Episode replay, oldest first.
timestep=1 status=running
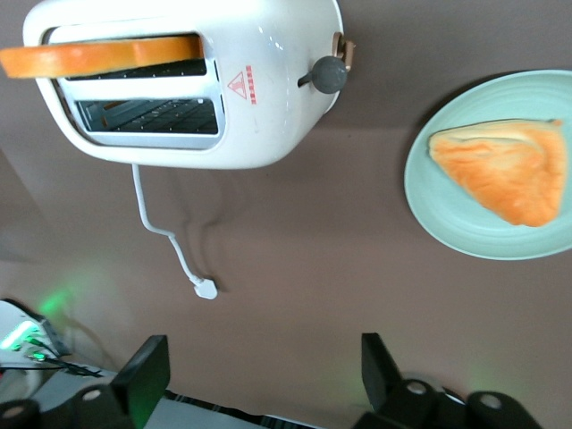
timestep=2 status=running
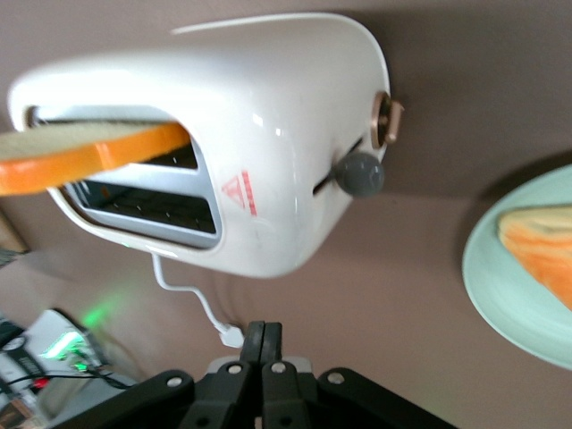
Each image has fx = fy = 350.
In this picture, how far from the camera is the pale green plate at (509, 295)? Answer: 0.301 m
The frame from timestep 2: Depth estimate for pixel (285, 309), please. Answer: 0.473 m
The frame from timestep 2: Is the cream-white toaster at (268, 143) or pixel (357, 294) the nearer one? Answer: the cream-white toaster at (268, 143)
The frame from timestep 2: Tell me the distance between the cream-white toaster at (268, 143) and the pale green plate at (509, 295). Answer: 0.274 m
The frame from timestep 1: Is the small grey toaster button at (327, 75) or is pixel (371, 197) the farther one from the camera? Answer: pixel (371, 197)
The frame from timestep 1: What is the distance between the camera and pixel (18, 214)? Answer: 0.678 m
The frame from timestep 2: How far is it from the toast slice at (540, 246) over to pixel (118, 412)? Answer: 0.269 m
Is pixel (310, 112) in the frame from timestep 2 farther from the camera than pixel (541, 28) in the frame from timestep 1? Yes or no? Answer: no
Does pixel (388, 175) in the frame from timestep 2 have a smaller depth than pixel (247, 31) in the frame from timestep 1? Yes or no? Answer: no
